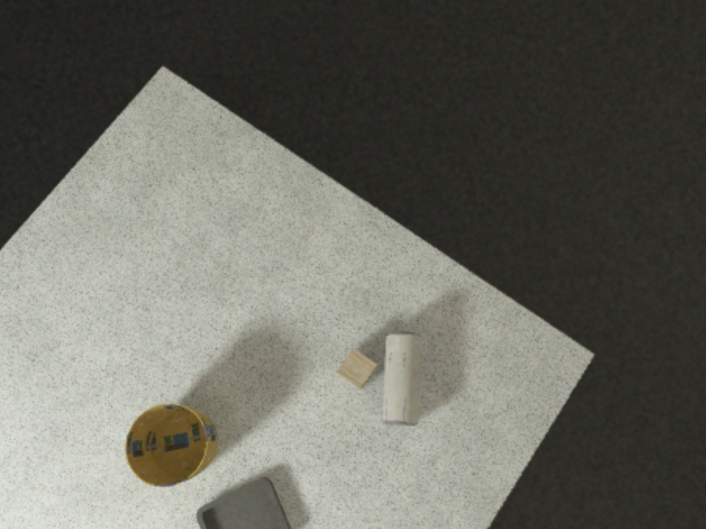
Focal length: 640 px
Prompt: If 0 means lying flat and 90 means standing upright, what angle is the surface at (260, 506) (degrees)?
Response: 0°

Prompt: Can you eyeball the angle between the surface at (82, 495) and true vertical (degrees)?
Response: 90°

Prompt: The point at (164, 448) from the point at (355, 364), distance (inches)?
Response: 12.0 inches

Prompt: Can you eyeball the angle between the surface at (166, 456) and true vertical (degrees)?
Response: 90°

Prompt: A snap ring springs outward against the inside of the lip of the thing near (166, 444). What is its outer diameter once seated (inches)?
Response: 4.2 inches

